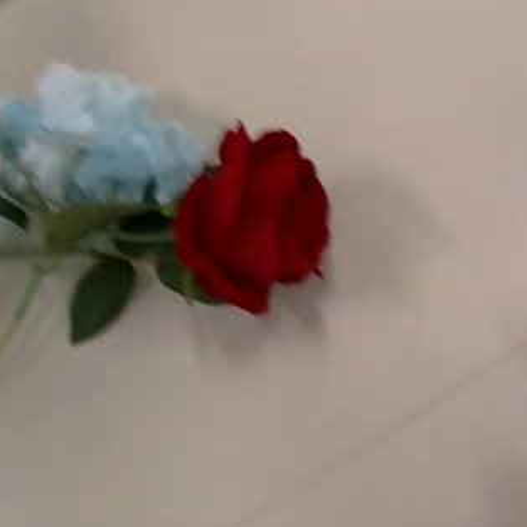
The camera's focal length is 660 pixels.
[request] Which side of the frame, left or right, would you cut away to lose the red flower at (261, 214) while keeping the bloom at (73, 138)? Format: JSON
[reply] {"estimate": "right"}
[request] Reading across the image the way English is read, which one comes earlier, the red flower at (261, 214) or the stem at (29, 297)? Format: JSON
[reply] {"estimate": "the stem"}
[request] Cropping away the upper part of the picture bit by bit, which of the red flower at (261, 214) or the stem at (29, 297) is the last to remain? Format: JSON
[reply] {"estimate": "the stem"}
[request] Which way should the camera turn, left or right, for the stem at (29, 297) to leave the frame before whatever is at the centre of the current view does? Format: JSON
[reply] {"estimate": "right"}
